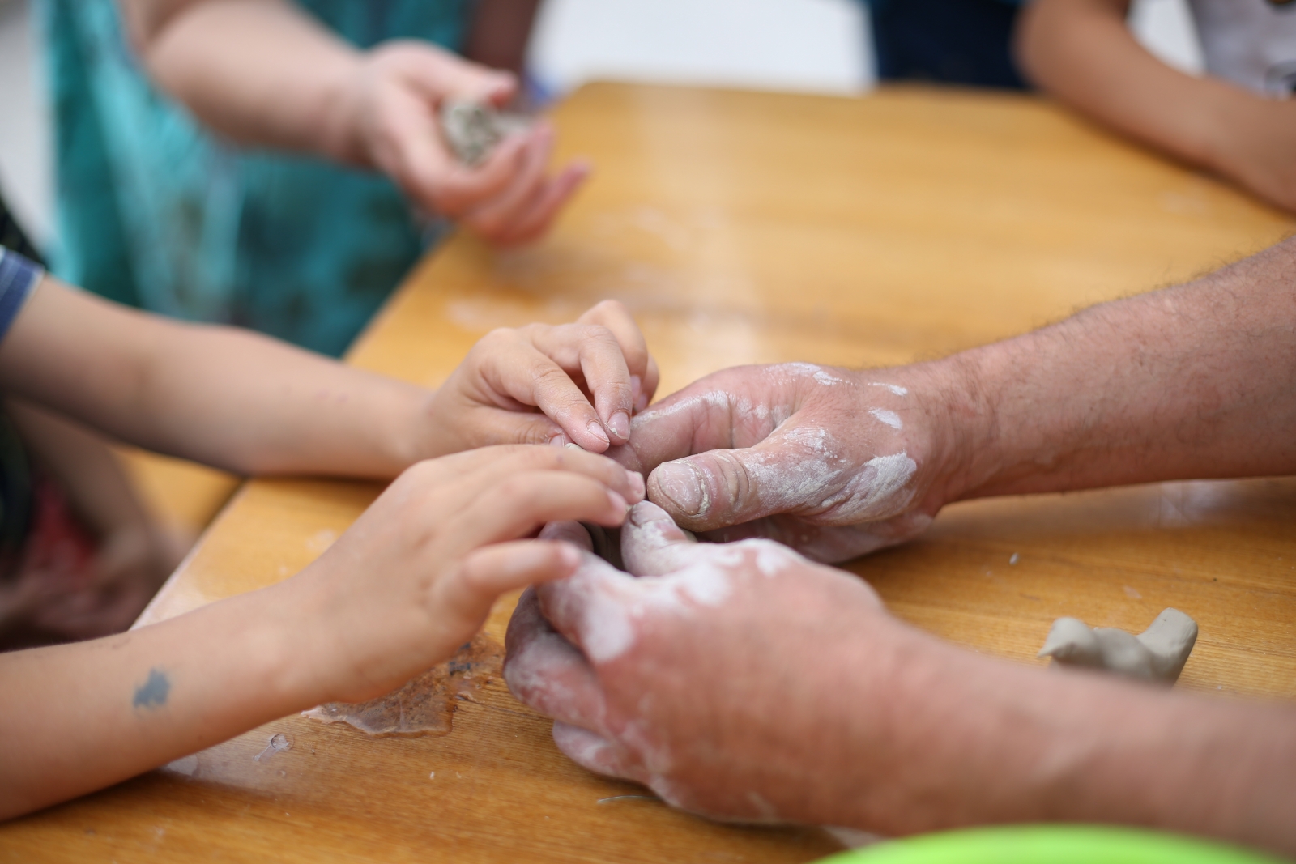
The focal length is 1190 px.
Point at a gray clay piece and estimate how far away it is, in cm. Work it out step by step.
Position in the image: (1125, 647)
Edges: (1041, 648), (1191, 648)
Size in the image = 1191 - 1041 = 150 px
Physical size ≈ 4.5 cm
Distance from the camera = focal length × physical size / size in the image = 1190 × 4.5 / 150 = 35.7 cm
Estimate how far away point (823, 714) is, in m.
0.31
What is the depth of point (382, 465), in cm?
46.0
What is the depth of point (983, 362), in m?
0.45
